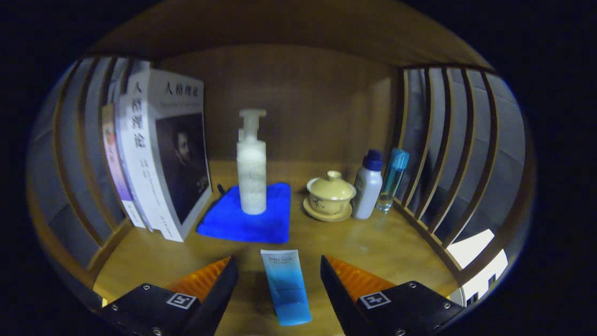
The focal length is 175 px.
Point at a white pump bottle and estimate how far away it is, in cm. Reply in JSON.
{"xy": [251, 169], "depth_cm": 23.1}
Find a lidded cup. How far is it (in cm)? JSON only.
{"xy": [330, 193], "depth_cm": 25.0}
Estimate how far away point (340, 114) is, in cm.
29.4
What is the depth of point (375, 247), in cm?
21.8
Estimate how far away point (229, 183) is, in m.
0.356
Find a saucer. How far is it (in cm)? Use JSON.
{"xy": [326, 217], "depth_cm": 26.5}
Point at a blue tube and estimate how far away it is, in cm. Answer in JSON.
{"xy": [286, 286], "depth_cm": 15.9}
